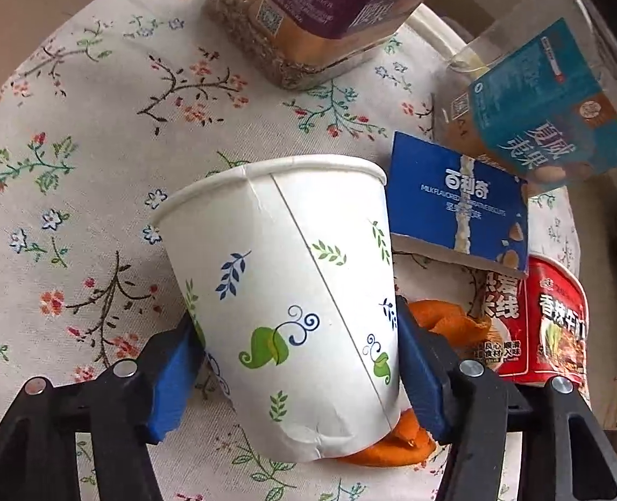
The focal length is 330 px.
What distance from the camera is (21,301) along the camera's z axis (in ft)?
0.313

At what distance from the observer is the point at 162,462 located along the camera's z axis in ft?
0.355

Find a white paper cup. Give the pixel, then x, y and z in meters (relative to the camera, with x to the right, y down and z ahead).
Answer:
[284, 274], at (-0.006, 0.006, 0.078)

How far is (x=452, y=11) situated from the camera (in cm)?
75.6

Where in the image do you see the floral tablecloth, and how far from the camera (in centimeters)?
[64,134], 11.2 centimeters

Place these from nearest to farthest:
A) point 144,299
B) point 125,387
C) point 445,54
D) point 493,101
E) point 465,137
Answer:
point 125,387 < point 144,299 < point 493,101 < point 465,137 < point 445,54

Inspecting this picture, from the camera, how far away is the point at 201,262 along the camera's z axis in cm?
8.2

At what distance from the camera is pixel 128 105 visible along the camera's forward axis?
125 mm

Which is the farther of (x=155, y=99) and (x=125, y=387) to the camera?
(x=155, y=99)

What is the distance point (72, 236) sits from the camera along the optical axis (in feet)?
0.360

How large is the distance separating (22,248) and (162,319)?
0.225 feet

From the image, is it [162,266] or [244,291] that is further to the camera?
[162,266]

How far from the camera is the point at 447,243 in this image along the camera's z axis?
0.152 metres

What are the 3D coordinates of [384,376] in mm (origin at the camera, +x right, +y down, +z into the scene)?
(21, 36, 87)

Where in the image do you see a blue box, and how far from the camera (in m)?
(456, 204), 0.156 m

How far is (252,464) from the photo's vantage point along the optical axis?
122 millimetres

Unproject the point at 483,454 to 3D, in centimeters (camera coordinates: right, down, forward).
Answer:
(3.5, 4.2, 5.0)

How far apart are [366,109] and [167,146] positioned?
109 mm

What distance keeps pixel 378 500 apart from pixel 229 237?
165 mm

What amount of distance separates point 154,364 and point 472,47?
0.824ft
